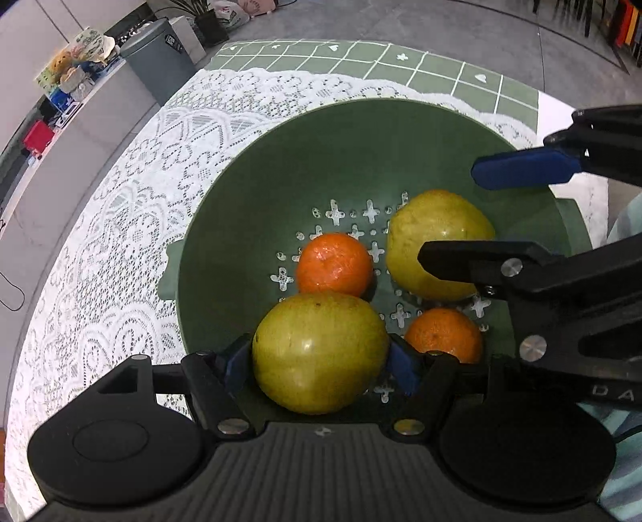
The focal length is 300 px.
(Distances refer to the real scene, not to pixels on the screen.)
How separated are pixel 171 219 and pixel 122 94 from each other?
1309 mm

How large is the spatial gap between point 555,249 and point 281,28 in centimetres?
174.2

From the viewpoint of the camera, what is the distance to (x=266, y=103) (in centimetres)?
30.9

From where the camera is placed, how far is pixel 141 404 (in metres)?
0.061

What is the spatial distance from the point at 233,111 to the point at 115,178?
195 millimetres

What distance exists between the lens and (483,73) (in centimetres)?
26.4

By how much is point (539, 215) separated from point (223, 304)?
0.182 meters

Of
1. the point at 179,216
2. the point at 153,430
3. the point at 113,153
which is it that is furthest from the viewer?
the point at 113,153

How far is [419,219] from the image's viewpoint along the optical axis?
0.498ft

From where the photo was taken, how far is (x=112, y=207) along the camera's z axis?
31.1 centimetres

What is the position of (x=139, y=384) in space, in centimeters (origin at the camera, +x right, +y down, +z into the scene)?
(-5.4, 3.4, 7.2)

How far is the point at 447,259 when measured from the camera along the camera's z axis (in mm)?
107

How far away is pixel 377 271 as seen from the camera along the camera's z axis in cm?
20.8

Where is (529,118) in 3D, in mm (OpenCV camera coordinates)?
(218, -158, 230)

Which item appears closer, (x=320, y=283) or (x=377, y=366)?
(x=377, y=366)

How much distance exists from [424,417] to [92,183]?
158.3 centimetres

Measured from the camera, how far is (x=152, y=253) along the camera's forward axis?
26.2 centimetres

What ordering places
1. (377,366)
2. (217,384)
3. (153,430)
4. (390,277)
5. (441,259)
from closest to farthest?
(153,430)
(217,384)
(441,259)
(377,366)
(390,277)

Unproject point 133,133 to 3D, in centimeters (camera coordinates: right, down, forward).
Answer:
(-92.1, -65.7, 113.4)

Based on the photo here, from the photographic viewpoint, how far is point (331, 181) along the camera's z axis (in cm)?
20.9

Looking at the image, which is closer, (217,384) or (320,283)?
(217,384)

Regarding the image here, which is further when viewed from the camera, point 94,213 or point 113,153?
point 113,153

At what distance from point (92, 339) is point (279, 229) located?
0.246 metres
